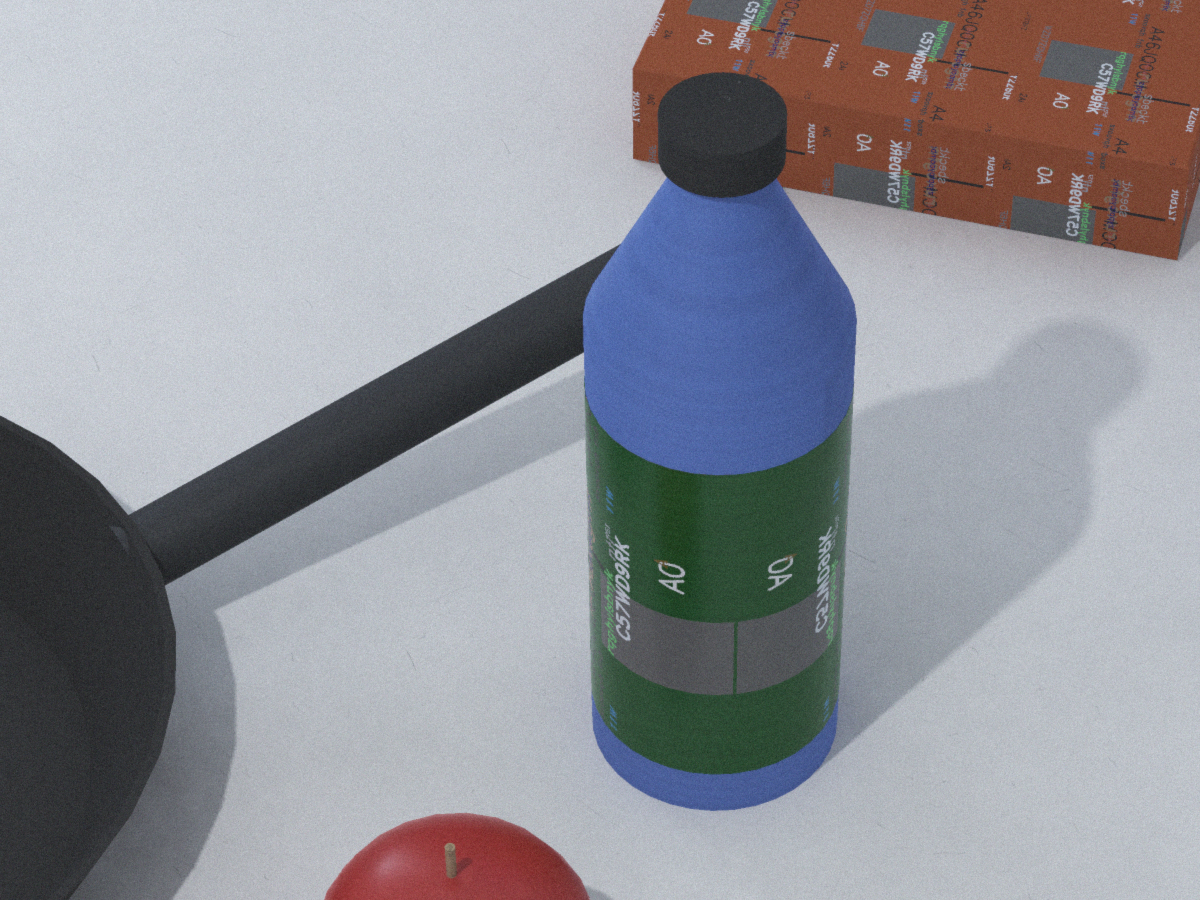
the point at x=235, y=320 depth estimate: 110.7 cm
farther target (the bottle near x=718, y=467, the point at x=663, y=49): The point at x=663, y=49
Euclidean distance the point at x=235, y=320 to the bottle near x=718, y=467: 27.3 cm
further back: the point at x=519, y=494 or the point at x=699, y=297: The point at x=519, y=494
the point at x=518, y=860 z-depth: 87.6 cm
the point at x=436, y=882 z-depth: 86.7 cm
